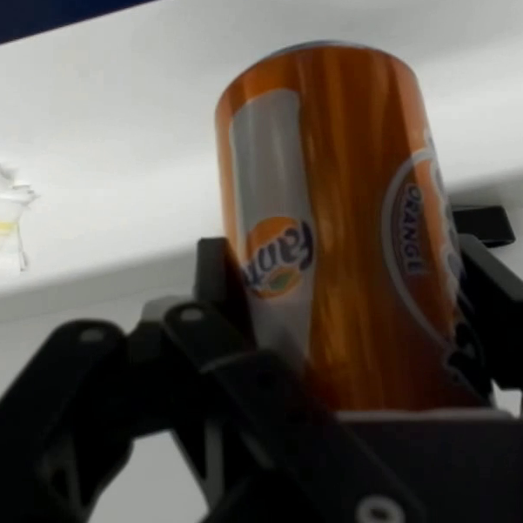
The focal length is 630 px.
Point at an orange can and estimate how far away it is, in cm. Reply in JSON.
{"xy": [337, 212], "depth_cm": 13.7}
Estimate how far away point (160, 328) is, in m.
0.126
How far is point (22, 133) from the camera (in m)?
0.262
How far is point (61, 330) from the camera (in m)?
0.119
